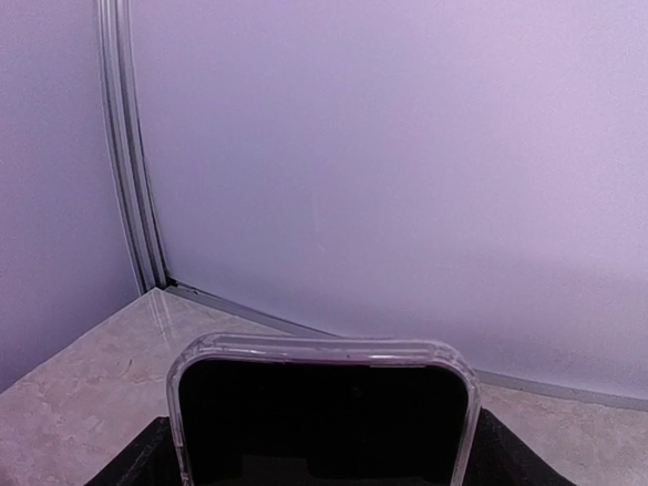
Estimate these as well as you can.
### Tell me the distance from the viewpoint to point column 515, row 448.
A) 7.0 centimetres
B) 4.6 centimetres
A

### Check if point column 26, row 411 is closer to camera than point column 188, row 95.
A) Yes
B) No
A

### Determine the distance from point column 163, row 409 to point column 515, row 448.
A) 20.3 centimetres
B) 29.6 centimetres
B

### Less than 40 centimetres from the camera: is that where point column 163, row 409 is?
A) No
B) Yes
B

